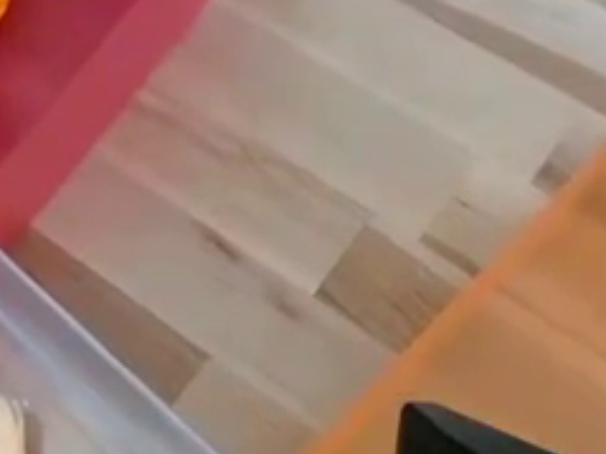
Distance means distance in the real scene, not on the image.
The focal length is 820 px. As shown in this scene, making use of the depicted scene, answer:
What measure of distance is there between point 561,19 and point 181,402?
0.761 feet

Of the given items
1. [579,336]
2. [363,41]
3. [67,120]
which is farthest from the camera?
[363,41]

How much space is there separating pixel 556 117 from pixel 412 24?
7.3cm

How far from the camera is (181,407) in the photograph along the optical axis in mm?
323

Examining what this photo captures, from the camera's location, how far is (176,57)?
1.232 feet

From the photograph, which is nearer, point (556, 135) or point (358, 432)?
point (358, 432)

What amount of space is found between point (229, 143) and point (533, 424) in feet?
0.54

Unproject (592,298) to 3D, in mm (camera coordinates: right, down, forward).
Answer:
(110, 29, 352)

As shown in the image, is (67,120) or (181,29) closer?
(67,120)

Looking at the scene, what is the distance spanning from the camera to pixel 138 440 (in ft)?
0.59

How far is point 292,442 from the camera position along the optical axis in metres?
0.32

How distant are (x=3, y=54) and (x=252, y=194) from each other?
0.437 ft

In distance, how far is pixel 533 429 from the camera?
0.33 m

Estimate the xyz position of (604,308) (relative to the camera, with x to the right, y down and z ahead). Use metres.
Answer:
(0.114, 0.033, 0.351)

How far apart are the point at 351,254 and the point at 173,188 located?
3.12 inches

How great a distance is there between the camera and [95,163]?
0.36 m

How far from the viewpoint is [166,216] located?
35.0 centimetres

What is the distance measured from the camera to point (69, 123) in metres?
0.32

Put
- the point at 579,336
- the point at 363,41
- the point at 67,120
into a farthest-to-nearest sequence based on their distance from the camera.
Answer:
1. the point at 363,41
2. the point at 579,336
3. the point at 67,120

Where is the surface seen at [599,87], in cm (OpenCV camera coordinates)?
(11.9, -5.7, 38.3)

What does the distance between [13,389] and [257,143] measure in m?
0.15

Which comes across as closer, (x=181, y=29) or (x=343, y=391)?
(x=343, y=391)

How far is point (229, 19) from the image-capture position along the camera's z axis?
38.4cm
